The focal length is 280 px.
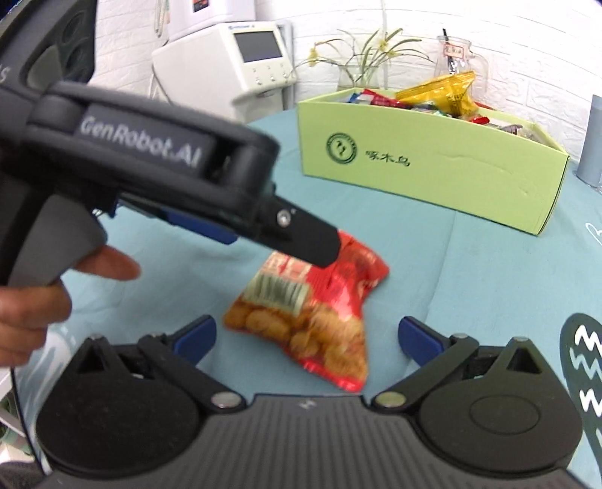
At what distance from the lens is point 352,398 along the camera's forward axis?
0.057 metres

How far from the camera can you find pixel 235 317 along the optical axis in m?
0.148

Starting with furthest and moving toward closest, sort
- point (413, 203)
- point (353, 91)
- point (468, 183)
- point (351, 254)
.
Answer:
point (353, 91)
point (413, 203)
point (468, 183)
point (351, 254)

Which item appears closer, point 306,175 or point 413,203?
point 413,203

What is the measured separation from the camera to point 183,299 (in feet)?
0.620

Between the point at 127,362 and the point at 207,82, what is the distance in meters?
0.810

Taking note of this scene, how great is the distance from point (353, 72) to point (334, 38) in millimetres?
193

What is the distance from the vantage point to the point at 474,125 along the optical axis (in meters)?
0.199

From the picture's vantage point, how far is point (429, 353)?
10.0 centimetres

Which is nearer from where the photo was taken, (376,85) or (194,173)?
(194,173)

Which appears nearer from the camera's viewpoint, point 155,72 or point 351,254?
point 351,254

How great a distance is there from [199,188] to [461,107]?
0.304m

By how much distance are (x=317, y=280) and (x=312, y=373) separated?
0.052m

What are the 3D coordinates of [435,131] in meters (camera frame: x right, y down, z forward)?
(0.116, -0.108, 0.223)

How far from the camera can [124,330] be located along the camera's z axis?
16.7 cm

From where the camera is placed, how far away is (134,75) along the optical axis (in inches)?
29.54

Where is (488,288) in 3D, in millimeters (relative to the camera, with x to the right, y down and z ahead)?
(133, 29, 177)

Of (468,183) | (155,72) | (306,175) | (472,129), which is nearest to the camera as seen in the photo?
(472,129)

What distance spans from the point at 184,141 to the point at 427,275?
0.592 ft

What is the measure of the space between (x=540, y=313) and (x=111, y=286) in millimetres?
350

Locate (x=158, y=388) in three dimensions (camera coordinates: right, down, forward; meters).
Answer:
(-0.035, 0.033, 0.053)

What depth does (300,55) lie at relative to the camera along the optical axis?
28.11 inches

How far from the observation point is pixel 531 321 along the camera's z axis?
147 mm
